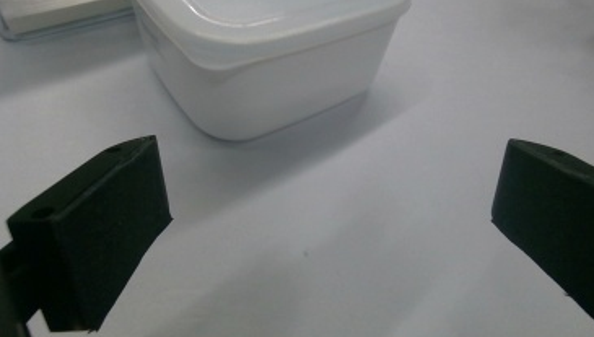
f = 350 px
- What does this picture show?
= It shows a wrist-camera view of two dark gripper fingers over a pale surface, with a white lidded container near the top and part of a clear-edged object in the upper left corner.
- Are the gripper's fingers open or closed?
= The fingers are open, with nothing held between them.
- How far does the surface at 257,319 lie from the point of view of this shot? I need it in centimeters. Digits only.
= 13.0
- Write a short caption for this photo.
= An open black gripper faces a white surface with a white plastic tub on it.
